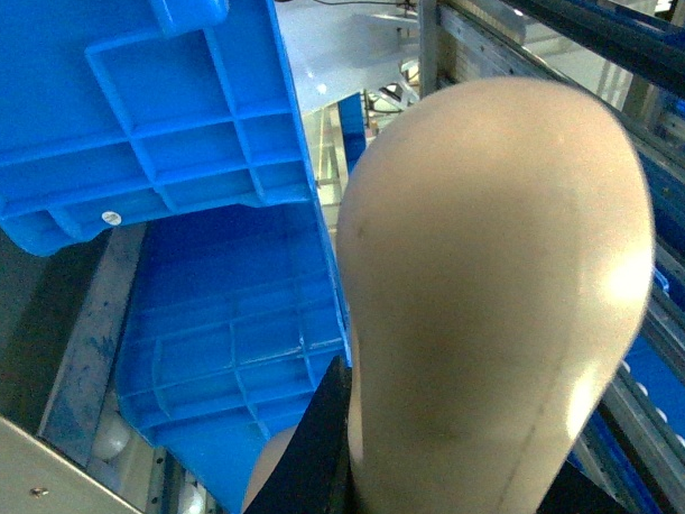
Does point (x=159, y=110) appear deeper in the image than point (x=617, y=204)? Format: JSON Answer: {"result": true}
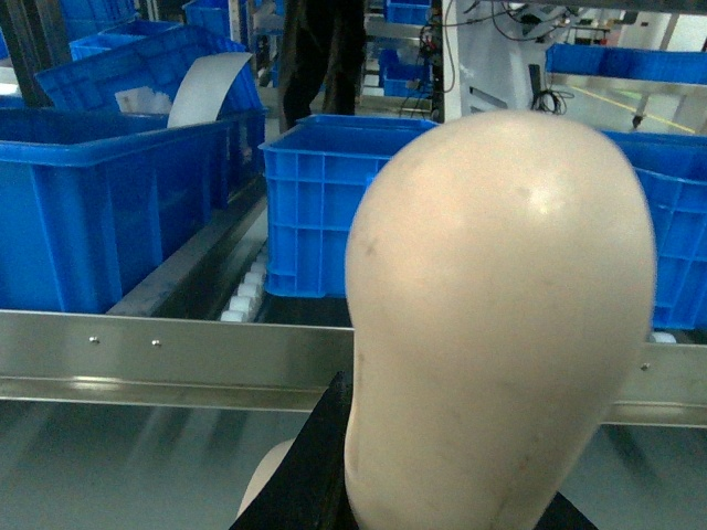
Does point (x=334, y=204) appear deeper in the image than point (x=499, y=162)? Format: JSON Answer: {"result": true}
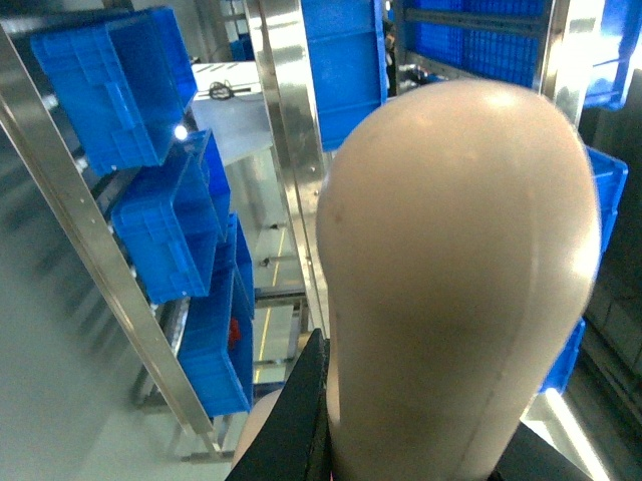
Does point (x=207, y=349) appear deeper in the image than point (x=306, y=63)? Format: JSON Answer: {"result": true}
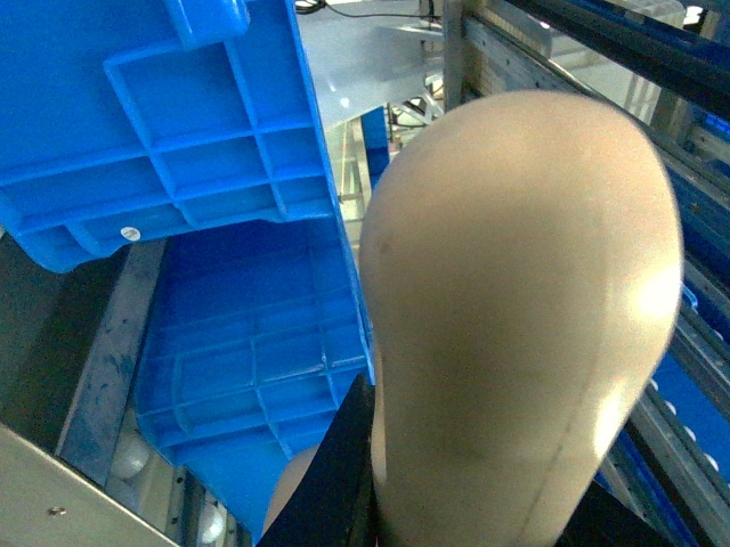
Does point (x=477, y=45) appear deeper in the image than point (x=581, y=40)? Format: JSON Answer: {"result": true}
